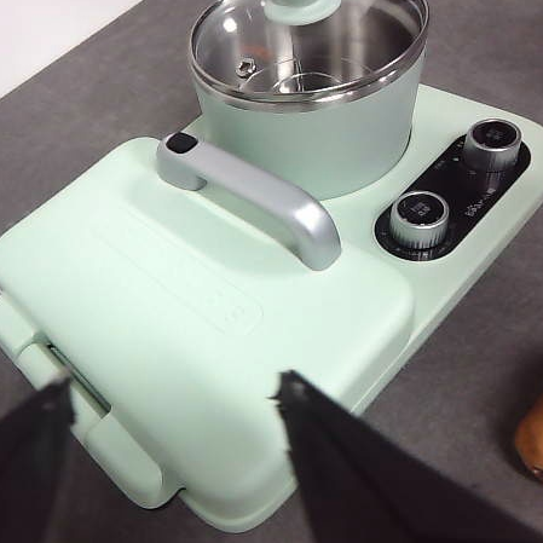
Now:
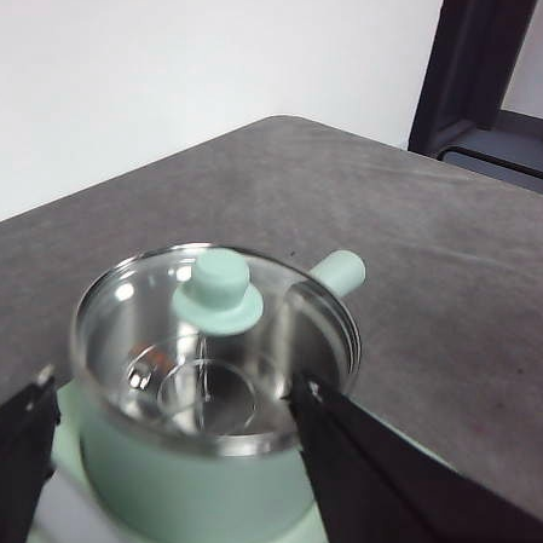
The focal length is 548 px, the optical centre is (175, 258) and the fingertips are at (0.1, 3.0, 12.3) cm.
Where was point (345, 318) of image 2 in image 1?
out of view
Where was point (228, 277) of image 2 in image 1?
out of view
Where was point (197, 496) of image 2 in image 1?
[308, 144]
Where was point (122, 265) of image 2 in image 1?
out of view
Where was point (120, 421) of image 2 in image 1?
[242, 102]
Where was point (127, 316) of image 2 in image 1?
[236, 46]
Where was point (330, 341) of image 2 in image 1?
[400, 19]
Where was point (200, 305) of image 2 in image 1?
[287, 6]
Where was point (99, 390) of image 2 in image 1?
[222, 86]
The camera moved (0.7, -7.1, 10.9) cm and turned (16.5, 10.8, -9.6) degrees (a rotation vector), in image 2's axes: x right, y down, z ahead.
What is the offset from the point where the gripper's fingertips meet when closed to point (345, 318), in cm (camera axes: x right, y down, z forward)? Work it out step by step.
Same point in image 1: out of view, so can't triangulate
Depth by eye: about 31.8 cm
Right of the camera = (x - centre x) * depth / focal length = (345 - 175) * 31.8 / 548 = 9.9 cm
Down from the camera = (y - centre y) * depth / focal length = (318 - 258) * 31.8 / 548 = 3.5 cm
Offset = (right, down, depth) - fingertips = (9.9, 3.5, 31.8) - (0.1, 3.0, 12.3) = (9.8, 0.5, 19.5) cm
If I closed now, would that point be between the fingertips? no
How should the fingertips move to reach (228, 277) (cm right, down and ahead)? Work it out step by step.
Same point in image 1: out of view, so can't triangulate
Depth by eye: about 28.2 cm
Right of the camera = (x - centre x) * depth / focal length = (228 - 175) * 28.2 / 548 = 2.7 cm
Down from the camera = (y - centre y) * depth / focal length = (277 - 258) * 28.2 / 548 = 1.0 cm
Offset = (right, down, depth) - fingertips = (2.7, 1.0, 28.2) - (0.1, 3.0, 12.3) = (2.6, -2.0, 15.9) cm
If I closed now, would that point be between the fingertips? no
